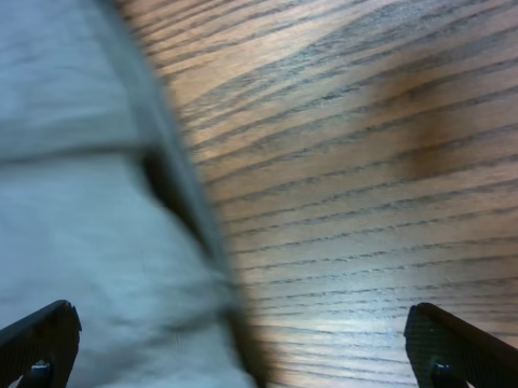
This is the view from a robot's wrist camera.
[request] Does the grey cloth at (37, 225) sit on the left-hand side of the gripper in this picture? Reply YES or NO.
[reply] YES
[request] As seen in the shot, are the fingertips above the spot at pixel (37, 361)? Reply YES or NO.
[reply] YES.
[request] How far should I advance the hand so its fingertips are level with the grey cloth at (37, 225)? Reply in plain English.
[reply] The forward distance from the fingertips along the approach axis to the grey cloth at (37, 225) is 9.7 centimeters.
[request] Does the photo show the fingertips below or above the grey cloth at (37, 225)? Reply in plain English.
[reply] In the photo, the fingertips are below the grey cloth at (37, 225).
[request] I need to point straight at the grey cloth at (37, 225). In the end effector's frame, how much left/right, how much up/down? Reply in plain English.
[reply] The in-plane displacement from the gripper axis to the grey cloth at (37, 225) amounts to 11.5 centimeters to the left and 2.7 centimeters down.
